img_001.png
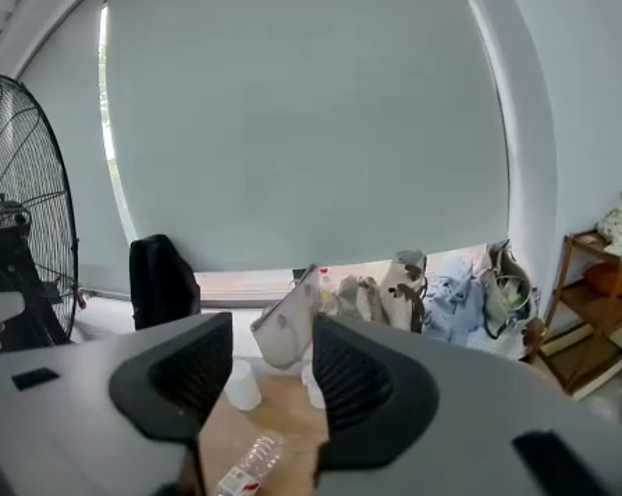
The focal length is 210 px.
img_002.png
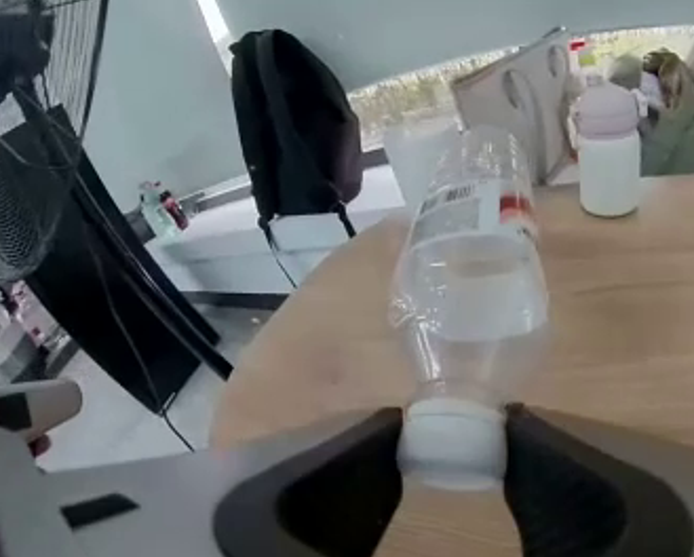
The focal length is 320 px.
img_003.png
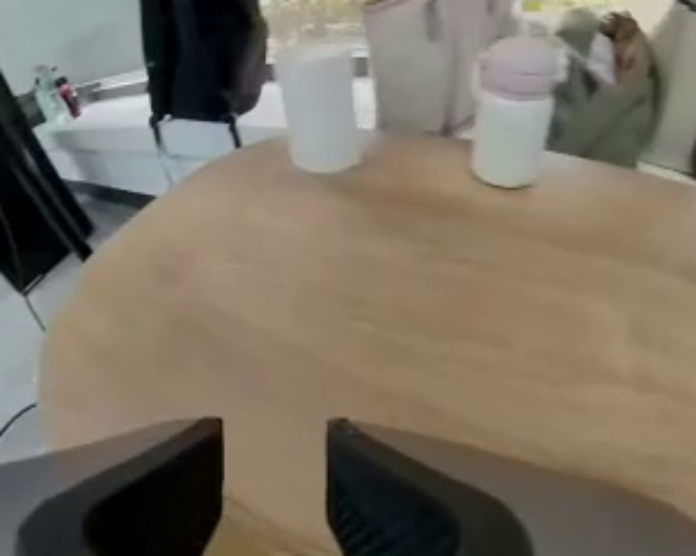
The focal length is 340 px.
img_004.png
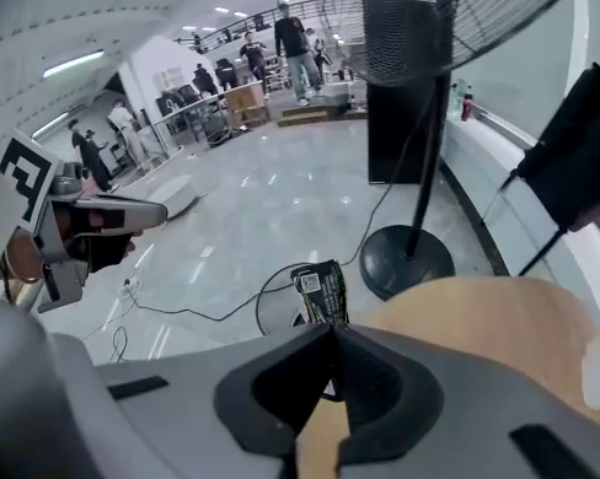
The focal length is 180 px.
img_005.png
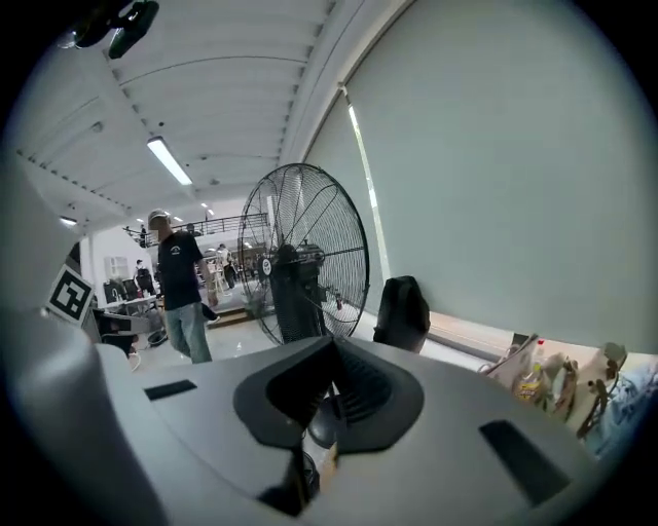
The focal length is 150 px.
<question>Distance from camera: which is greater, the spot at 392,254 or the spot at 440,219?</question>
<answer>The spot at 392,254.</answer>
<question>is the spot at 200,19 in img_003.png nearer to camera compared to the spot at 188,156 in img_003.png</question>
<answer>Yes.</answer>
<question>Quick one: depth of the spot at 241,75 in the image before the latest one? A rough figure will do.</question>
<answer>2980 mm.</answer>
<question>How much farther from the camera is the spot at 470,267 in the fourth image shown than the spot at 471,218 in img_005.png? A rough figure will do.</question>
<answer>77 mm.</answer>
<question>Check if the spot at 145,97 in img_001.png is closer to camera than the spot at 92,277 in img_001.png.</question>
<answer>Yes.</answer>
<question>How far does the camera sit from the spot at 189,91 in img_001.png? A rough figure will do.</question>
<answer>574 mm.</answer>
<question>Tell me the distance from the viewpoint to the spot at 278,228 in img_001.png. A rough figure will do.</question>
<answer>770 mm.</answer>
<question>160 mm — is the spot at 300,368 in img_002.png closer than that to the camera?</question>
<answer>No.</answer>
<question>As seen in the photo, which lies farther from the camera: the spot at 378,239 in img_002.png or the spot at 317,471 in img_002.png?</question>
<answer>The spot at 378,239 in img_002.png.</answer>
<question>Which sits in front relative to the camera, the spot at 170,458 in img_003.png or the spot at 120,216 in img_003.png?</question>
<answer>The spot at 170,458 in img_003.png.</answer>
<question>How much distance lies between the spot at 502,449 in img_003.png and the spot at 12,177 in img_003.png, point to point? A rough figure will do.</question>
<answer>1404 mm.</answer>
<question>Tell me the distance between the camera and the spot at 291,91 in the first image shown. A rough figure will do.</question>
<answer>582 mm.</answer>
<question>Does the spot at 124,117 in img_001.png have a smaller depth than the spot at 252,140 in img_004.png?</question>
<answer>Yes.</answer>
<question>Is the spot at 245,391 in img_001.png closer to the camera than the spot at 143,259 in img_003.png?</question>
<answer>No.</answer>
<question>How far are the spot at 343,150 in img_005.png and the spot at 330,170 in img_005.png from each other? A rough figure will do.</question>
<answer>309 mm.</answer>
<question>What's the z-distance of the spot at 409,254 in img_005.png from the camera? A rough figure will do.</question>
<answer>867 mm.</answer>
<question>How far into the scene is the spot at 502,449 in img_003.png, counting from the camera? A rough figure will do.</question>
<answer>184 mm.</answer>
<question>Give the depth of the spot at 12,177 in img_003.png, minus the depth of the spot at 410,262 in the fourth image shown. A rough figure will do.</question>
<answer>143 mm.</answer>
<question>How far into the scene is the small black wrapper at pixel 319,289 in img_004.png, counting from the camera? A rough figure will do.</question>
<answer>118 mm.</answer>
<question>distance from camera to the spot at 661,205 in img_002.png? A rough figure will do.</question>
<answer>230 mm.</answer>
